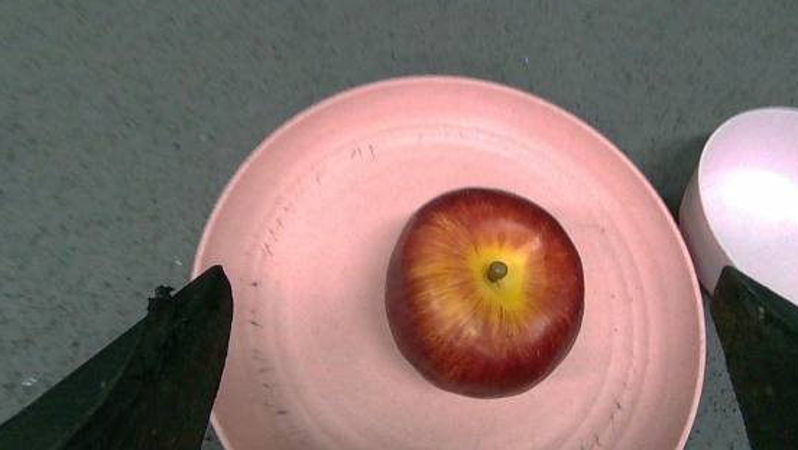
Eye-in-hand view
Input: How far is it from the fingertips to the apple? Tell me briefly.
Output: The apple is located 10.4 cm from the end effector's fingertips.
